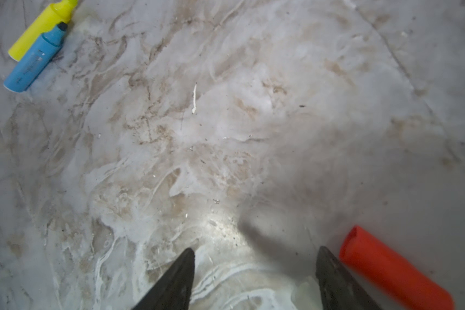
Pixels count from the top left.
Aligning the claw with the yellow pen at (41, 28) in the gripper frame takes 21.4 centimetres left and 11.0 centimetres up.
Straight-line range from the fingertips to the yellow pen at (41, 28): 28.3 centimetres.
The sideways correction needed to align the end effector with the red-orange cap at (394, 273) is 5.8 centimetres right.
